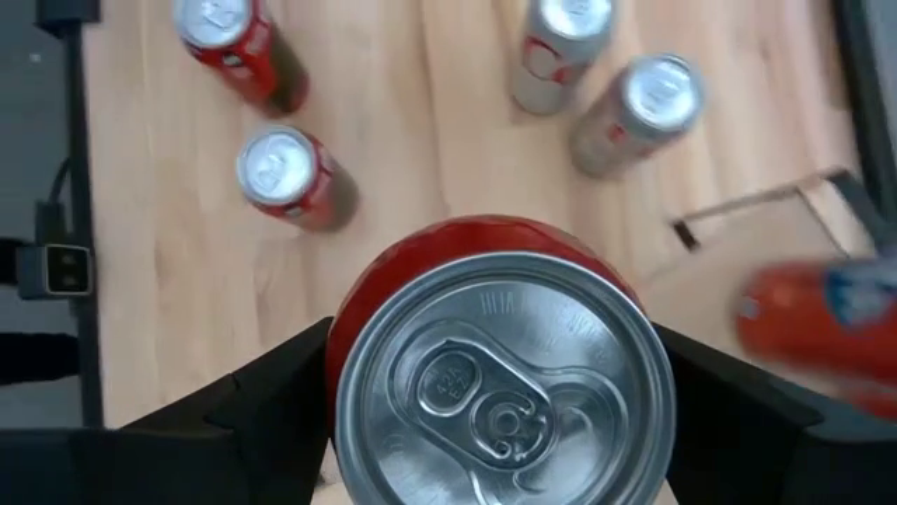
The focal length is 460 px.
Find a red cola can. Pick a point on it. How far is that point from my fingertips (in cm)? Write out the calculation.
Where the fingertips would meet: pixel (488, 332), depth ≈ 10.9 cm
Red cola can: pixel (231, 37), depth ≈ 31.4 cm
Forward = object depth - fingertip depth = 31.4 - 10.9 = 20.5 cm
Right of the fingertips ≈ -15.8 cm
Down from the fingertips ≈ -17.0 cm
Distance = sqrt(forward^2 + right^2 + down^2) = sqrt(20.5^2 + (-15.8)^2 + (-17.0)^2) = 31.0 cm
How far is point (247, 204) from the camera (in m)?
0.426
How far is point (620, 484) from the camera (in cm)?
7.2
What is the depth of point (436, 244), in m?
0.081
